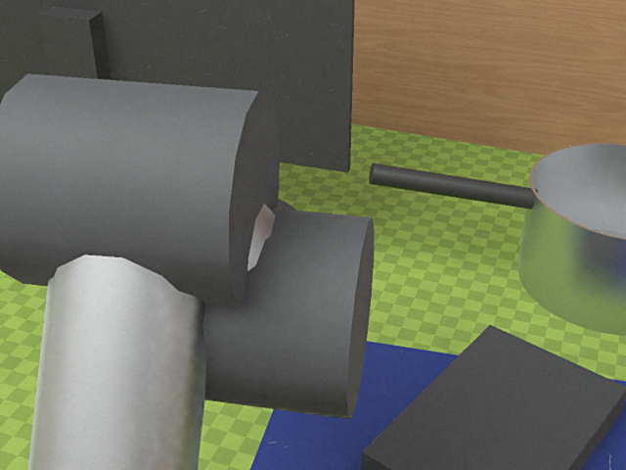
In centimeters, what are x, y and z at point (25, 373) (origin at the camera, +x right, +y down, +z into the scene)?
(-27.3, 13.2, 81.7)

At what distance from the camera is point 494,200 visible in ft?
2.86

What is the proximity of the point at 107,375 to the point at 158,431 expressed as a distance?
0.04m

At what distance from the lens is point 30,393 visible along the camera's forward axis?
0.80m

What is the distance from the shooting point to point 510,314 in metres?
0.89

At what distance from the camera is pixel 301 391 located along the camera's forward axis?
0.41 m

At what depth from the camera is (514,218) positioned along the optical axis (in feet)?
3.43

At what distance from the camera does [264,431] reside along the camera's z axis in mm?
756

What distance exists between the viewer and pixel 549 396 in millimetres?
747

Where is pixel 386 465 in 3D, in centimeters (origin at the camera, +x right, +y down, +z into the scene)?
(5.9, 18.3, 68.3)

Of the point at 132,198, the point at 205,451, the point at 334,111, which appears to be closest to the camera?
the point at 132,198

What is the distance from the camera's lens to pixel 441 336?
0.86 meters

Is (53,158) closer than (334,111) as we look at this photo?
Yes

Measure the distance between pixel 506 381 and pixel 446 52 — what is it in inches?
21.29

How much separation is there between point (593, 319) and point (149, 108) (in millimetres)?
616

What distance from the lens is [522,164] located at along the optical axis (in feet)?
3.80

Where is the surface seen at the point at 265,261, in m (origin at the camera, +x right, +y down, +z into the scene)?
(-0.022, 0.013, 0.406)

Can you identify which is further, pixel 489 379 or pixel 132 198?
pixel 489 379

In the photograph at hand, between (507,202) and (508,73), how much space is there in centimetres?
32.6

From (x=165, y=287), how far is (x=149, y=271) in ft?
0.03

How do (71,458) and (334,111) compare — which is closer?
(71,458)

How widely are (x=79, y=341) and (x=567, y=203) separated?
2.421ft

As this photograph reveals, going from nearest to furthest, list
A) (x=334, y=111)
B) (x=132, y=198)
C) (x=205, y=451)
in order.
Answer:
1. (x=132, y=198)
2. (x=205, y=451)
3. (x=334, y=111)
